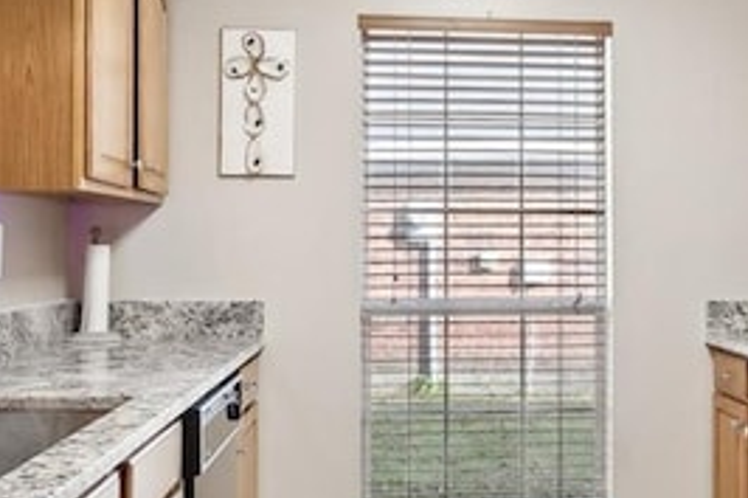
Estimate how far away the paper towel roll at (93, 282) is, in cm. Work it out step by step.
Endpoints: (98, 242), (94, 334)
Real span: about 31.4 cm
Span in pixels = sqrt((98 - 94)^2 + (334 - 242)^2) = 92 px
Focal length: about 880 px
Distance = focal length * real span / span in pixels = 880 * 31.4 / 92 = 300.3 cm
